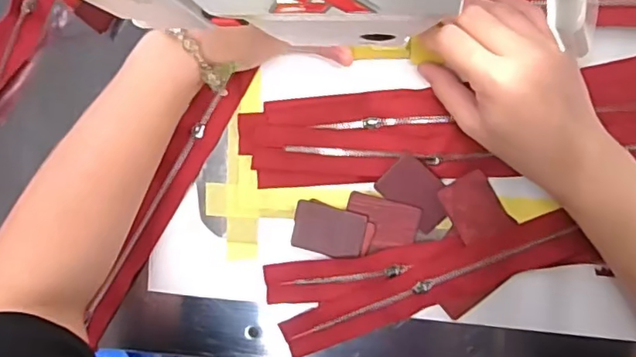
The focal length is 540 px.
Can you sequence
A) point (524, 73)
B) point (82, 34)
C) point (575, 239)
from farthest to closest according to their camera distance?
point (82, 34) > point (575, 239) > point (524, 73)

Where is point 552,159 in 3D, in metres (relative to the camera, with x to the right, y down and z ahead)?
(0.141, -0.011, 0.327)

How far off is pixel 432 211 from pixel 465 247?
0.109 ft

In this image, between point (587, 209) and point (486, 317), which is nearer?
point (587, 209)

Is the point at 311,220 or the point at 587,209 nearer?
the point at 587,209

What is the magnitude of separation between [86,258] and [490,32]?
0.925ft

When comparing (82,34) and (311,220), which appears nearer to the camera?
(311,220)

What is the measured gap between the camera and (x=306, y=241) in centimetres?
38.9

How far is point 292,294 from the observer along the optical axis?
0.400 metres

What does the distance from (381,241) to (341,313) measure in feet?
0.196

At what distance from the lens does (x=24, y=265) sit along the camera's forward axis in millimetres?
324

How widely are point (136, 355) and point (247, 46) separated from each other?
44.4cm

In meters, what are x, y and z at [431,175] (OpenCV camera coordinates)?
(0.077, -0.002, 0.372)

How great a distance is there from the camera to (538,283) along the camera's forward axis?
381mm

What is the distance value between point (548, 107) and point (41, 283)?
0.314 metres

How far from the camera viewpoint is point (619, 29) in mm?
368

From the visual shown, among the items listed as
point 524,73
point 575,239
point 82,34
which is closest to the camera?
point 524,73

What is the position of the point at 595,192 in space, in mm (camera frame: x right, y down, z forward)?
(162, 8, 319)

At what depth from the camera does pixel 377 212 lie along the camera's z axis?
1.253ft

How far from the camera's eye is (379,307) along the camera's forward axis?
388 mm

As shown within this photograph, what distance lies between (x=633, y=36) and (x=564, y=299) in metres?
0.183

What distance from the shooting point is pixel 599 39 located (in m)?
0.367

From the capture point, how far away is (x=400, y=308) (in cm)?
38.5
